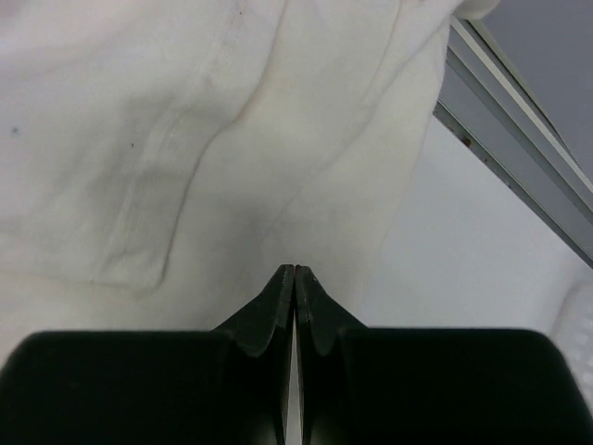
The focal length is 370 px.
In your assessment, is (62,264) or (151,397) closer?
(151,397)

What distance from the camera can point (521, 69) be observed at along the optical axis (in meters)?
0.195

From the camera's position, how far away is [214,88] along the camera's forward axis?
0.455 feet

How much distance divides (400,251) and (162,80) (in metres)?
0.136

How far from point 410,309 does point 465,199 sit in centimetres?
6.9

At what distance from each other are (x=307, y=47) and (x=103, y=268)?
12.2cm

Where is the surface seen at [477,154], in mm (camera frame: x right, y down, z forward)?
(109, -39, 214)

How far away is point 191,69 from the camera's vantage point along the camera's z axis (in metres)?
0.132

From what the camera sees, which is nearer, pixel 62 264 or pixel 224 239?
pixel 62 264

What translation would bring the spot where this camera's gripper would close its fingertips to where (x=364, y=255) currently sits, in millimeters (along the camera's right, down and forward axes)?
(36, -4, 34)

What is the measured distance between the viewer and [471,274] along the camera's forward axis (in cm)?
21.3

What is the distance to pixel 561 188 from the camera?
253 millimetres

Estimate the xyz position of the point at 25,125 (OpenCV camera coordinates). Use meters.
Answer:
(-0.088, -0.031, 0.118)

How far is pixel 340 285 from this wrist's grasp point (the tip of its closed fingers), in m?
0.039

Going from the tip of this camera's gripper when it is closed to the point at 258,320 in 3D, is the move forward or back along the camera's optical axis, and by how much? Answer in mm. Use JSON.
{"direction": "back", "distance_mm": 62}

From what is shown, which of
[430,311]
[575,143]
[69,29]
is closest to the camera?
[69,29]

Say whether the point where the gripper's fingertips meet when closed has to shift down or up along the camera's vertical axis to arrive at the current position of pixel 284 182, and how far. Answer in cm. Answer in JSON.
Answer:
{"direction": "up", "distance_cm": 3.8}

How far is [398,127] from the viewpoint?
182 mm

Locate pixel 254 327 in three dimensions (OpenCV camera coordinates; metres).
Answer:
(-0.009, 0.024, 0.082)

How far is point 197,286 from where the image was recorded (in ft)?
0.506

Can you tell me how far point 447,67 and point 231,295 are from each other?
0.166 metres

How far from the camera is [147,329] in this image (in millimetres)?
144

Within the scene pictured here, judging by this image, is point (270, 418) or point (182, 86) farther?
point (182, 86)

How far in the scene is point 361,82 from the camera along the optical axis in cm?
16.9

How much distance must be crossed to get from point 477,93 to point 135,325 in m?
0.212

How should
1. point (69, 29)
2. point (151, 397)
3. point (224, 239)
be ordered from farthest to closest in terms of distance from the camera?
point (224, 239) > point (69, 29) > point (151, 397)

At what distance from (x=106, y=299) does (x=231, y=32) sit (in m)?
0.112
